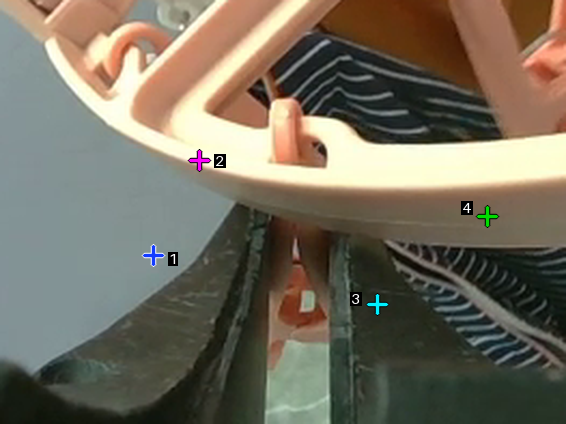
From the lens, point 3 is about 0.095 metres away.
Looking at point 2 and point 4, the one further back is point 2.
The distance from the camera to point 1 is 0.742 metres.
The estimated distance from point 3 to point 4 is 0.016 metres.
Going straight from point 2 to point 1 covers 0.631 metres.
